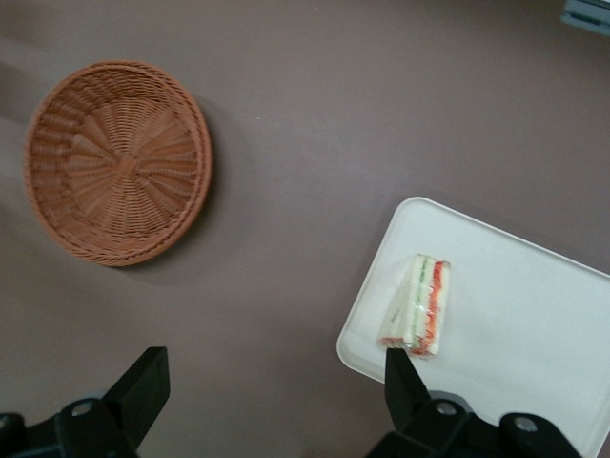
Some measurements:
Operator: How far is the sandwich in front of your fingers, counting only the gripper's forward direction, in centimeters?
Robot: 28.5
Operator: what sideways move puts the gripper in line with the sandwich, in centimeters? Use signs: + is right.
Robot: +15.5
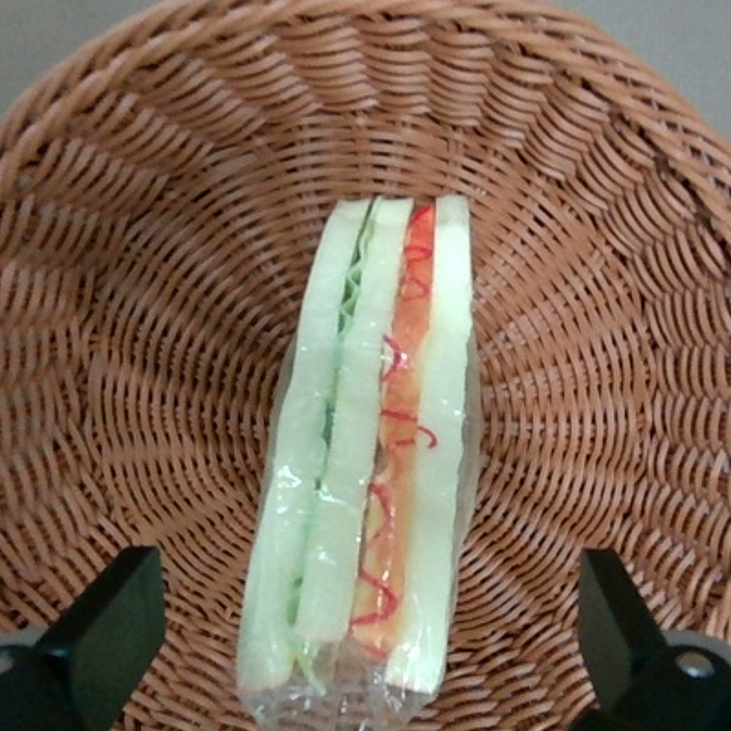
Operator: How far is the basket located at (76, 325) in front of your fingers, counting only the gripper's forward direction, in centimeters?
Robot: 10.6
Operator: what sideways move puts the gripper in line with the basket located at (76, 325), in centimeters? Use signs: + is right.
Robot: -11.8
